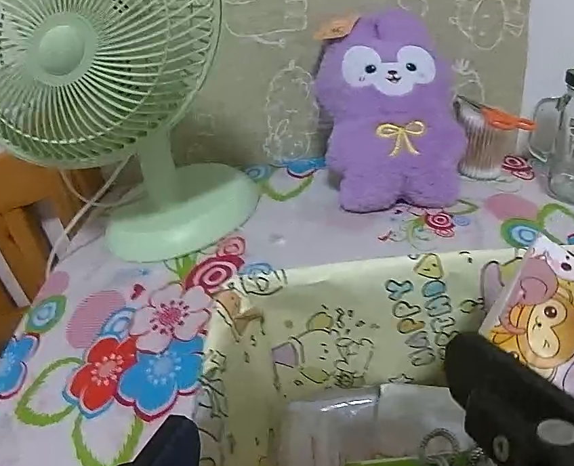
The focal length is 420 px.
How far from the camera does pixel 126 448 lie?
0.730ft

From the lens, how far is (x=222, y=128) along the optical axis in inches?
20.25

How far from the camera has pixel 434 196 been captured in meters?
0.38

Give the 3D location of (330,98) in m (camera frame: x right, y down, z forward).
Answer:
(0.039, -0.136, 0.402)

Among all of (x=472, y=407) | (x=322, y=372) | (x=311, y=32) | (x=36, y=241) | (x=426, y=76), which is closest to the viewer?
(x=472, y=407)

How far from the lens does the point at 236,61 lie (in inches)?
18.45

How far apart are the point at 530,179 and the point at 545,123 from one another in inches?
2.85

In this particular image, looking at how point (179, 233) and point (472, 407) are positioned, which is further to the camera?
point (179, 233)

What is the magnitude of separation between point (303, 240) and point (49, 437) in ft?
0.88

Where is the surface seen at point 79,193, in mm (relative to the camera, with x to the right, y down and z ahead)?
(-284, -63, 519)

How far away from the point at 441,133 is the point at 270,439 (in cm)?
31.6

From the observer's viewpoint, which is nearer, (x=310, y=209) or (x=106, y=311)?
(x=106, y=311)

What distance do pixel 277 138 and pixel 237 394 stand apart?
411mm

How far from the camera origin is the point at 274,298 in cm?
17.9

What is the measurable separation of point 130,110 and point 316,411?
24.1cm

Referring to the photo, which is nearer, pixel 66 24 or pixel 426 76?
pixel 66 24

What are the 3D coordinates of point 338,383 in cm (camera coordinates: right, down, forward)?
(2.6, 7.8, 20.5)

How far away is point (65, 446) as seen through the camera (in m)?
0.23

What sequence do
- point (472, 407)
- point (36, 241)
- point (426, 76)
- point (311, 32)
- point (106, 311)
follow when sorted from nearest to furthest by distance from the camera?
point (472, 407)
point (106, 311)
point (426, 76)
point (311, 32)
point (36, 241)

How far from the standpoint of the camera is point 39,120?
10.55 inches

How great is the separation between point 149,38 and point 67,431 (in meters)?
0.27

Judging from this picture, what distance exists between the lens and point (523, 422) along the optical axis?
60mm

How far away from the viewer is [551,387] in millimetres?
63
